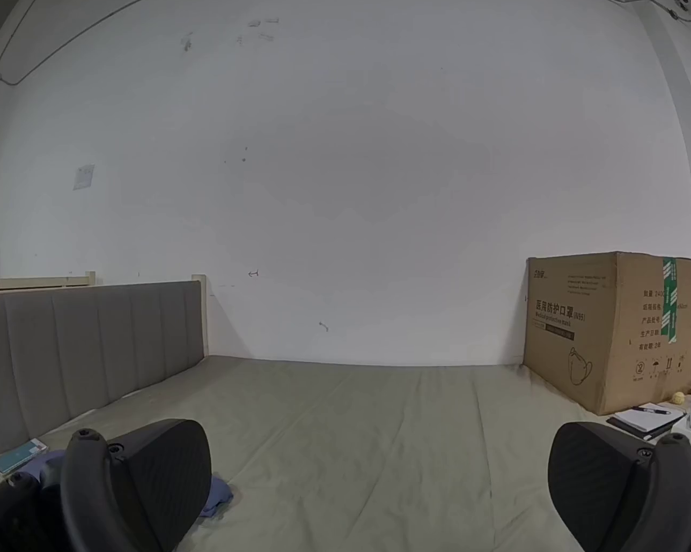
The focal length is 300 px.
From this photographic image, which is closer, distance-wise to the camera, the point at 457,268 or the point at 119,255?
the point at 457,268

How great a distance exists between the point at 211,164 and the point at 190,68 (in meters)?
0.713

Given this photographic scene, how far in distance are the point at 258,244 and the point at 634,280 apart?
143.8 cm

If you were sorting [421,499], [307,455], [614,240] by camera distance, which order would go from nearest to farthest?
[421,499] < [307,455] < [614,240]

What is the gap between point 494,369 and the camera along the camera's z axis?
3.802 ft

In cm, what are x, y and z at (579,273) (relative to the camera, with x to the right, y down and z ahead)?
(77.2, -1.1, 81.3)

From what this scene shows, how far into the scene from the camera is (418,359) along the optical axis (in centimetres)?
128.0

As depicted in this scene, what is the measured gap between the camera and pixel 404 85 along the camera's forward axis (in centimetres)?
127.5

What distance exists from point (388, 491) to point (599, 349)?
73.0 centimetres

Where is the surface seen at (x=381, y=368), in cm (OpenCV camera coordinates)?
(14.5, 38.9, 123.4)

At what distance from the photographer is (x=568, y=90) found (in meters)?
1.169

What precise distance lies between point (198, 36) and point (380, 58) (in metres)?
1.188

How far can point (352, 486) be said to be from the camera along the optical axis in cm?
48.4

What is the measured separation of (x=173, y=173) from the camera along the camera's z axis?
55.17 inches

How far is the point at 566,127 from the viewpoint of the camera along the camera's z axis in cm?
117.9

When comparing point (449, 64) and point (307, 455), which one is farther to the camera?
point (449, 64)

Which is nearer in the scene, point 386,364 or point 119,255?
point 386,364

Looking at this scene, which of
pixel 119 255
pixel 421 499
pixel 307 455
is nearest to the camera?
pixel 421 499

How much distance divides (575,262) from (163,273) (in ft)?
5.938

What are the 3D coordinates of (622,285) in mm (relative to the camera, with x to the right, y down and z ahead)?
(765, 26, 611)

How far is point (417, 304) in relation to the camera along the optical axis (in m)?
1.281

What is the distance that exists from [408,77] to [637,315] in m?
1.401

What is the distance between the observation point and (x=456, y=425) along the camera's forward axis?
704 millimetres
